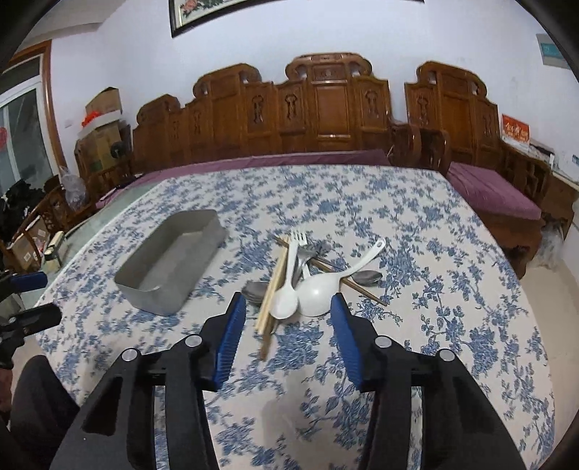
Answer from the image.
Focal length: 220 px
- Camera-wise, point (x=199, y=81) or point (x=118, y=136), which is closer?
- Point (x=199, y=81).
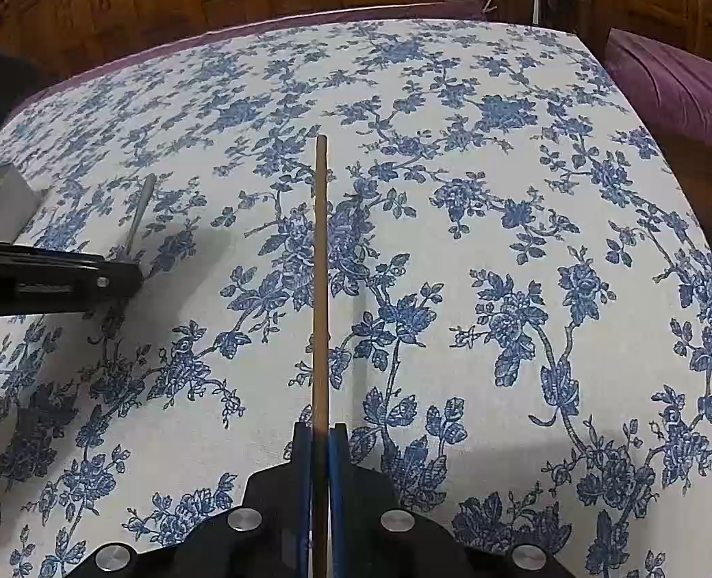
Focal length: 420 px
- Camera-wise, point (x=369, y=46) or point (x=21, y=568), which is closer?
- Point (x=21, y=568).
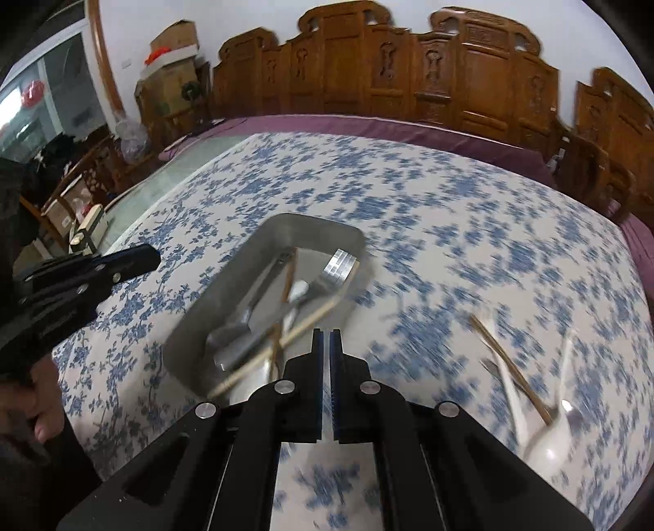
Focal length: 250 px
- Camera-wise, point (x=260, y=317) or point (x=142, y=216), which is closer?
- Point (x=260, y=317).
